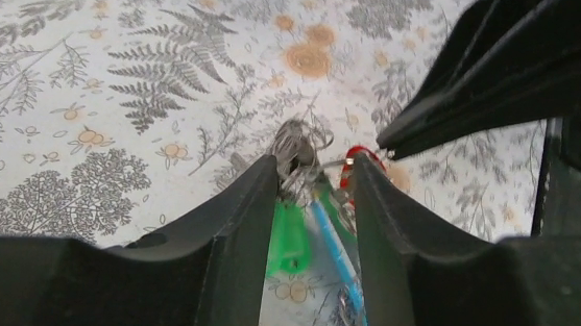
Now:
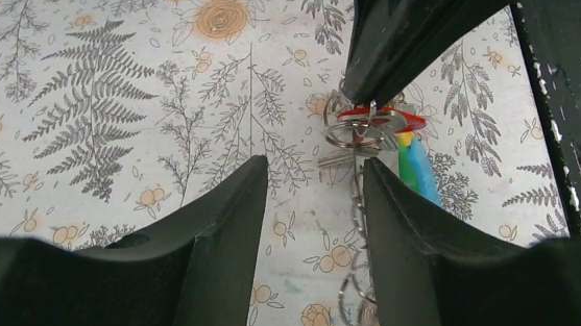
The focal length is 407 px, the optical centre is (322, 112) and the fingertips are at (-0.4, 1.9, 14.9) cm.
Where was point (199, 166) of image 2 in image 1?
[226, 152]
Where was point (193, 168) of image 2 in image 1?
[221, 150]
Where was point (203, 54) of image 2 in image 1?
[279, 76]
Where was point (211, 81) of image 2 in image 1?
[273, 98]
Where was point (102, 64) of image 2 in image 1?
[201, 38]
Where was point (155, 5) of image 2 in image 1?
[264, 23]
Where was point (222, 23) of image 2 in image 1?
[307, 64]
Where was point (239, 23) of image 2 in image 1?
[319, 71]
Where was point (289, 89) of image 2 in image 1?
[330, 139]
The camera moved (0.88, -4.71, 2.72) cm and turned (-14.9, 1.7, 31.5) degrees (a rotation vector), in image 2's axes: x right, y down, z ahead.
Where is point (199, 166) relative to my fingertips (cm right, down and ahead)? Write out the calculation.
Same point in image 1: (226, 152)
Lens distortion: small
With the camera's turn undone = (226, 152) rotated by (14.9, -1.7, -31.5) degrees = (221, 99)
Shift in y = 99 - 166 = -67 px
Pixels from centre = 99 - 112 = -13 px
Depth = (focal length × move down - pixels from centre × move ahead) / shift = (407 × (-4.71) - (-13) × 2.72) / (-67) = (-1916.97 - (-35.36)) / (-67) = -1881.61 / (-67) = 28.1 cm
Right of the camera = (x - centre x) × depth / focal length = (199 - 322) × 28.1 / 407 = -8.5 cm
Down from the camera = (y - centre y) × depth / focal length = (166 - 112) × 28.1 / 407 = 3.7 cm
Offset = (right, down, depth) - fingertips = (-8.5, 3.7, 28.1) - (-0.4, 1.9, 14.9) = (-8.1, 1.8, 13.2) cm
Is that point where the fingertips would close? no
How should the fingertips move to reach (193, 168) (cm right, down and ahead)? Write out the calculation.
Same point in image 1: (221, 150)
Lens distortion: small
With the camera's turn undone = (221, 150) rotated by (14.9, -1.7, -31.5) degrees = (216, 100)
Shift in y = 100 - 168 = -68 px
Pixels from centre = 100 - 112 = -12 px
Depth = (focal length × move down - pixels from centre × move ahead) / shift = (407 × (-4.71) - (-12) × 2.72) / (-68) = (-1916.97 - (-32.64)) / (-68) = -1884.33 / (-68) = 27.7 cm
Right of the camera = (x - centre x) × depth / focal length = (193 - 322) × 27.7 / 407 = -8.8 cm
Down from the camera = (y - centre y) × depth / focal length = (168 - 112) × 27.7 / 407 = 3.8 cm
Offset = (right, down, depth) - fingertips = (-8.8, 3.8, 27.7) - (-0.4, 1.9, 14.9) = (-8.4, 1.9, 12.8) cm
Is that point where the fingertips would close? no
